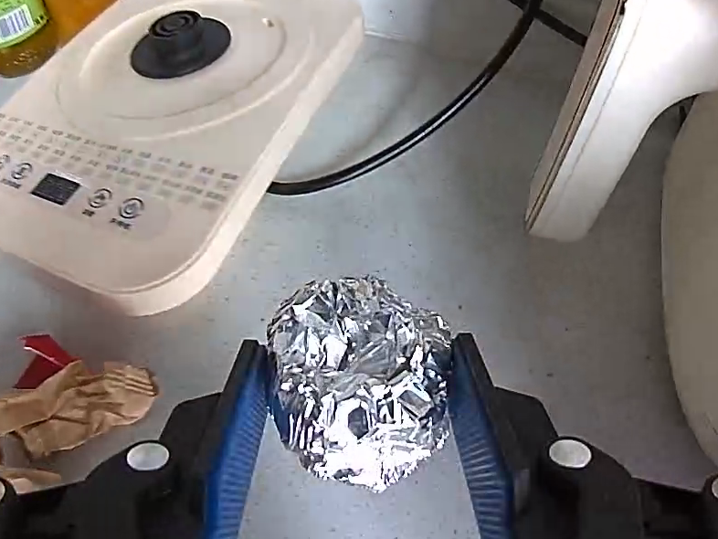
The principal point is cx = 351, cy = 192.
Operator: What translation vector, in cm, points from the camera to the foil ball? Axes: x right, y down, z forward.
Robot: [0.2, 3.0, 10.6]
